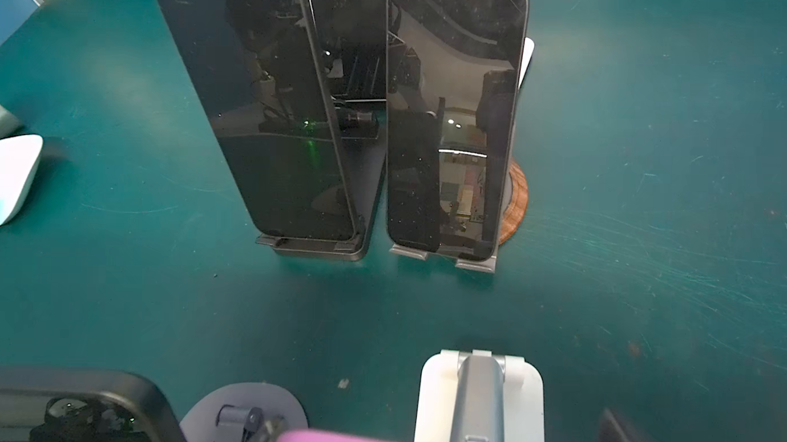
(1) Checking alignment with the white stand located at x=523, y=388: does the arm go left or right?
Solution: For the white stand located at x=523, y=388, it's right.
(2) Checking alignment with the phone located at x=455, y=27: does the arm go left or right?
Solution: For the phone located at x=455, y=27, it's right.
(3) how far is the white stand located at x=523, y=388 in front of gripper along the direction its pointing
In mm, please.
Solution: 87 mm from the fingertips.
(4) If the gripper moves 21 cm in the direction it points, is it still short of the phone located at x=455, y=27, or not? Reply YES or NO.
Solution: NO
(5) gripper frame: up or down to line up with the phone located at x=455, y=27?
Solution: Move the gripper up.
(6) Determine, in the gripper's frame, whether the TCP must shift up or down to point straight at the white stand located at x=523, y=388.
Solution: It's down in the gripper's frame.
